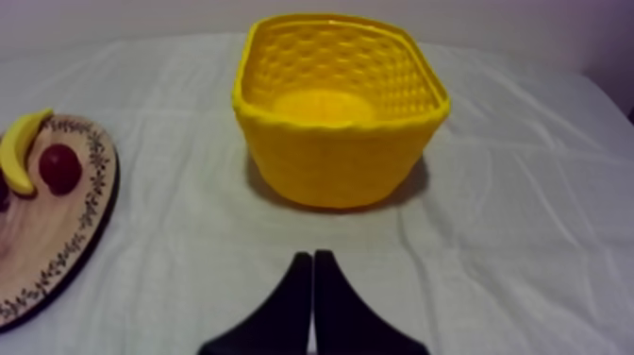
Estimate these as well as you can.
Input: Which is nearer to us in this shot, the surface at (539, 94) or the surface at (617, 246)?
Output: That's the surface at (617, 246).
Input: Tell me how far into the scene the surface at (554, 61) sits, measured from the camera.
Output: It's roughly 63.2 cm from the lens.
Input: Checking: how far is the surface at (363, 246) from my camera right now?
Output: Looks like 31.5 cm.
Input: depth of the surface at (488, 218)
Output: Maybe 34.6 cm.
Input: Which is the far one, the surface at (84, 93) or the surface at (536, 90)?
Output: Farther: the surface at (536, 90)
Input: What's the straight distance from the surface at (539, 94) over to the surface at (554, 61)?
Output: About 18.0 cm.
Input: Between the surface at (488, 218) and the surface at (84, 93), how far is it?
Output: They're about 55.8 cm apart.
